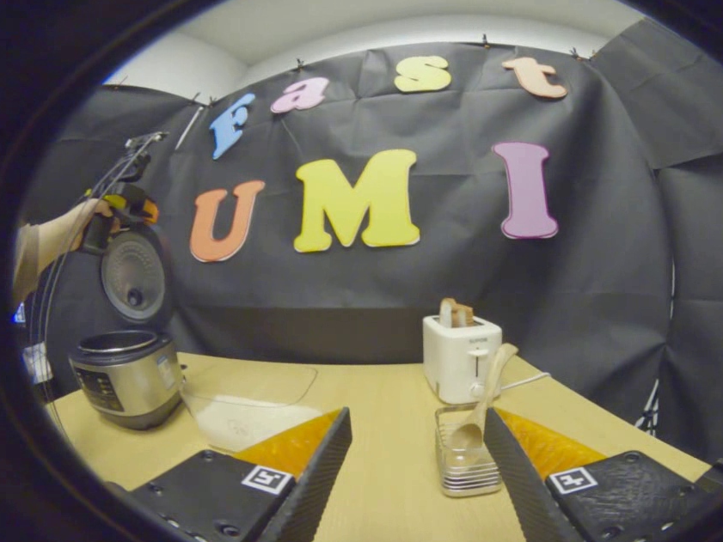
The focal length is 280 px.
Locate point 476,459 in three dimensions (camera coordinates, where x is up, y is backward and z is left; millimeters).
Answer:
(-223, -217, -114)

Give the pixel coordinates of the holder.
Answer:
[463, 457]

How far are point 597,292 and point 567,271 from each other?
107 mm

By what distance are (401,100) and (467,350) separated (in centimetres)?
85.4

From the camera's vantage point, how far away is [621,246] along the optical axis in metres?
0.513

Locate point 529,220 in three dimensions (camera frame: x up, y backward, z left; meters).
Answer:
(0.160, -0.609, -0.408)

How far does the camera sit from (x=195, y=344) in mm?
903

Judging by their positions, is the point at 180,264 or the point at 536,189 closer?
the point at 536,189

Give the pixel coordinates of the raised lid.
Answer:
(133, 273)

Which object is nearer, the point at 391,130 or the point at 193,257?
the point at 391,130

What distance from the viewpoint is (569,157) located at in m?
0.580

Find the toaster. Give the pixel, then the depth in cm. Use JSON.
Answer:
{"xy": [457, 356], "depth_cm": 44.0}

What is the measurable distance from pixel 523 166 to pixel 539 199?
11.5 centimetres

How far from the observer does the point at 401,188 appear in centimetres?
72.2

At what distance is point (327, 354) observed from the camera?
0.774 metres

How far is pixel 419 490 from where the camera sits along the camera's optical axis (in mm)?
216

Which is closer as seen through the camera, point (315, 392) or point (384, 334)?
point (315, 392)

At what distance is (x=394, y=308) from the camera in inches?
28.05

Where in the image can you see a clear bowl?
(252, 411)

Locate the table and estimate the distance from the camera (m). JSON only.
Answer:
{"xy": [393, 509], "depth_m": 0.186}

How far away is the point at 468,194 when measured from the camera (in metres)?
0.662

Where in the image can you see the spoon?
[480,406]

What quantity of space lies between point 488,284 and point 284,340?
1.964 ft
